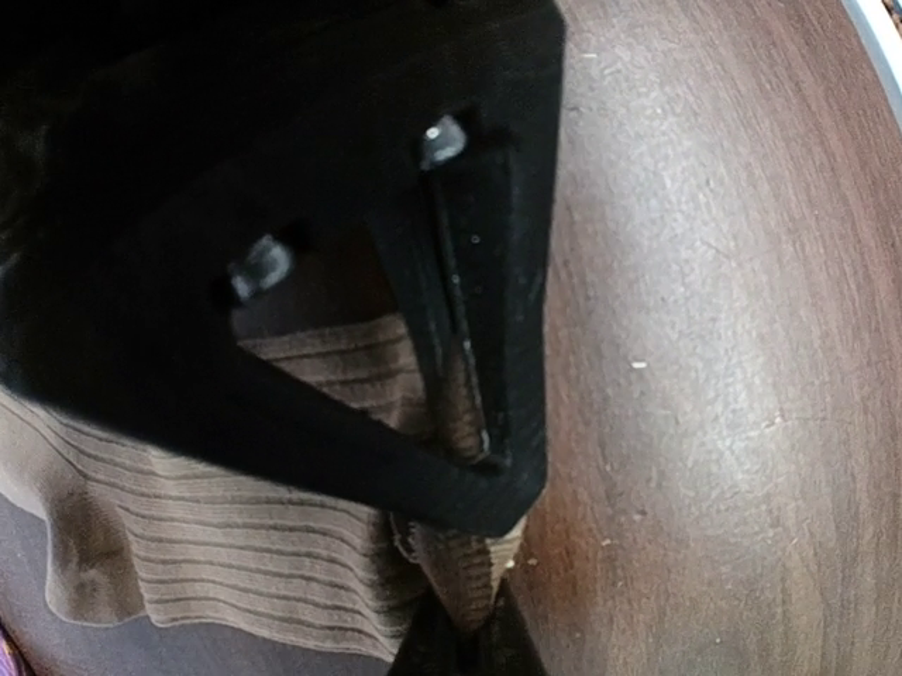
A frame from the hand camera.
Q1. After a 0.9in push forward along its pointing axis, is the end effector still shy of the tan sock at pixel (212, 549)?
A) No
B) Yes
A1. A

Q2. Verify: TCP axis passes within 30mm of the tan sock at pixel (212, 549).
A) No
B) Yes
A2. A

